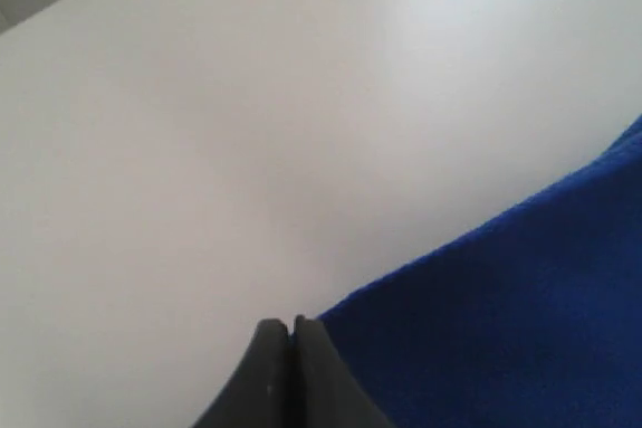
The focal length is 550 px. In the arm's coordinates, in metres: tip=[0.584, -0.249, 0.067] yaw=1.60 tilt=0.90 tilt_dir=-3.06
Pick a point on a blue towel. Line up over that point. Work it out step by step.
Blue towel: pixel (497, 349)
Where the gripper would land: (298, 408)
Offset right in the picture ≈ 0.058 m
Offset up in the picture ≈ 0.015 m
Picture right, in the arm's axes = (cos(yaw), sin(yaw)) = (cos(1.60), sin(1.60)) = (-0.029, 1.000)
Picture up, in the arm's axes = (-sin(yaw), cos(yaw)) = (-1.000, -0.029)
Move = offset right × picture right + offset up × picture up = 0.058 × (-0.029, 1.000) + 0.015 × (-1.000, -0.029) = (-0.017, 0.058) m
New position = tip + move = (0.584, -0.249) + (-0.017, 0.058) = (0.567, -0.191) m
Length of the move = √((-0.017)² + 0.058²) = 0.060 m
Lined up to begin with (within 0.02 m)? 0.060 ≥ 0.02, so no
